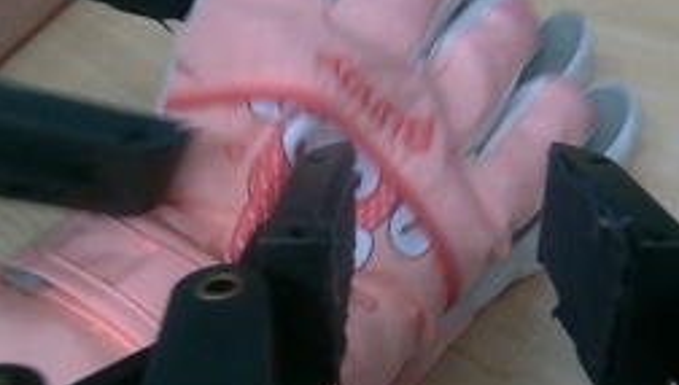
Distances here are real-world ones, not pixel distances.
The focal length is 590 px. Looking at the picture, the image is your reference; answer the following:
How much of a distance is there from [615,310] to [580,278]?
10mm

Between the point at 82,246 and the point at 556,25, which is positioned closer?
the point at 82,246

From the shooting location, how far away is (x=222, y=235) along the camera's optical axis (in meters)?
0.11

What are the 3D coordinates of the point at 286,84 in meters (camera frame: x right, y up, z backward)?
(-0.011, 0.022, -0.122)

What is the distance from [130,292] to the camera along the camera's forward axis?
10.4 cm

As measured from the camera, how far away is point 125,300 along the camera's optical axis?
10.3cm

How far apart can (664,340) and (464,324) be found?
3.79 inches

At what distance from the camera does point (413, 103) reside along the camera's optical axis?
137mm

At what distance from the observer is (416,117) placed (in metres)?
0.14

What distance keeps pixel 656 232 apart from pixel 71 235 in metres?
0.12

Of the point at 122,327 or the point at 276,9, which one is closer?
the point at 122,327

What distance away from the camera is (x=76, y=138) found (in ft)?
0.35

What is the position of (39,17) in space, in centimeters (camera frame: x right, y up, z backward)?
(-15.6, 9.2, -31.4)

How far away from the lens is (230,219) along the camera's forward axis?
0.372ft

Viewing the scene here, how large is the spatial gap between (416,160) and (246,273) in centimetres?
6.8

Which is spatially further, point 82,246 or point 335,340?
point 82,246

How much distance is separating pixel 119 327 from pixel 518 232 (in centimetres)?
11.0

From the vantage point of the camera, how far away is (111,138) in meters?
0.11

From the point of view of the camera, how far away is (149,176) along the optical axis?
9.6 centimetres

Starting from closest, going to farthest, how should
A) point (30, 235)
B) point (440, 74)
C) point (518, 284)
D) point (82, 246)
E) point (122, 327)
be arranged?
point (122, 327) < point (82, 246) < point (440, 74) < point (518, 284) < point (30, 235)

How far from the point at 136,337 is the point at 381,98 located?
0.07 meters

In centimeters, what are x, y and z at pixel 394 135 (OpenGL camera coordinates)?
(1.3, 1.3, -13.4)

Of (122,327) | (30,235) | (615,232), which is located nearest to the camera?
(615,232)
